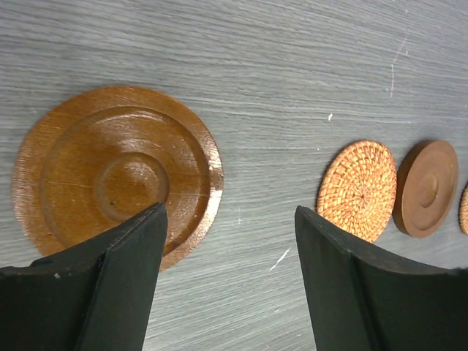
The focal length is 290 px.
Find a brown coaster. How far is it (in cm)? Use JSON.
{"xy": [118, 150], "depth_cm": 15.2}
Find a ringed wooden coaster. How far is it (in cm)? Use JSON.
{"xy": [428, 172], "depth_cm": 30.6}
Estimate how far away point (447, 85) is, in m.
0.31
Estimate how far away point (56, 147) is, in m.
0.14
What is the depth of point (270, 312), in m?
0.24
